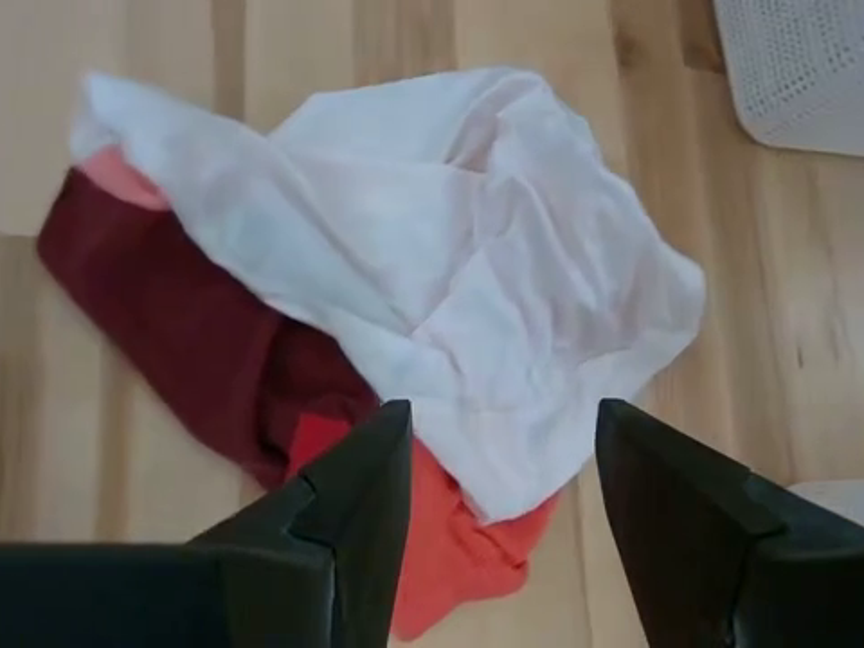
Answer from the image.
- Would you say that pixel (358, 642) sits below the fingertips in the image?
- yes
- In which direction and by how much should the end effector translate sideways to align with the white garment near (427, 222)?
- left: 18 mm
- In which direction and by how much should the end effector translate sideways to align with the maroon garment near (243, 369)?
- left: 75 mm
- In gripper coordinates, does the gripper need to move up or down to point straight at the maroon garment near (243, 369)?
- down
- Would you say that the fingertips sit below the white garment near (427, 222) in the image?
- yes
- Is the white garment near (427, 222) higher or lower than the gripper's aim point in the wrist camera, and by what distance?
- up: 14 mm
